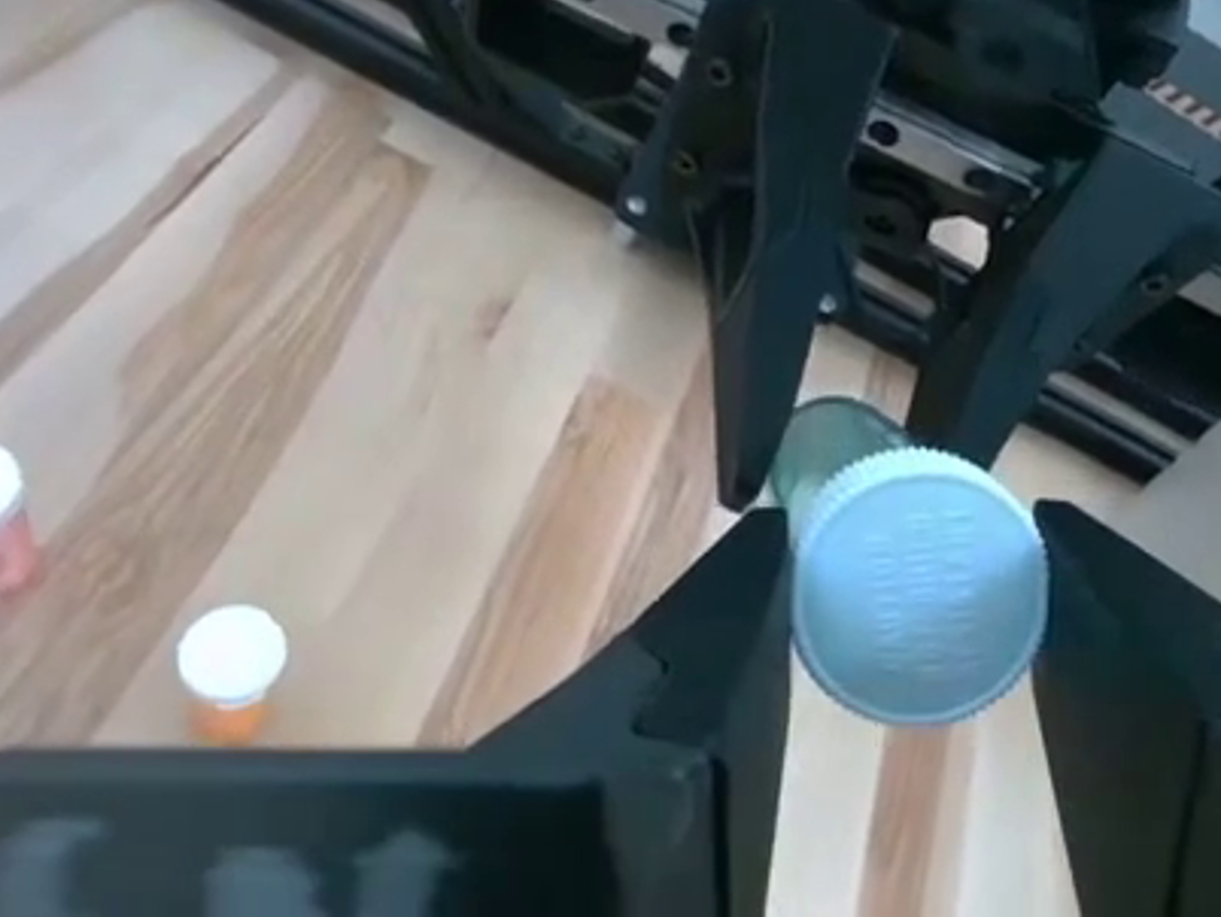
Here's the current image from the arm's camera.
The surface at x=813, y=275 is 10.3 in above the tabletop.
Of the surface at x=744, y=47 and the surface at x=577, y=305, the surface at x=577, y=305 is lower.
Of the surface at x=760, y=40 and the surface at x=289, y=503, the surface at x=289, y=503 is lower.
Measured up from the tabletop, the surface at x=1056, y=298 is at 10.7 in.
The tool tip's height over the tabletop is 10.9 in.
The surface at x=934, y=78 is 10.7 in above the tabletop.
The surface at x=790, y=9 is 11.0 in above the tabletop.
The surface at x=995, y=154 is 10.5 in above the tabletop.
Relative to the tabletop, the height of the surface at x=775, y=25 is 10.9 in.
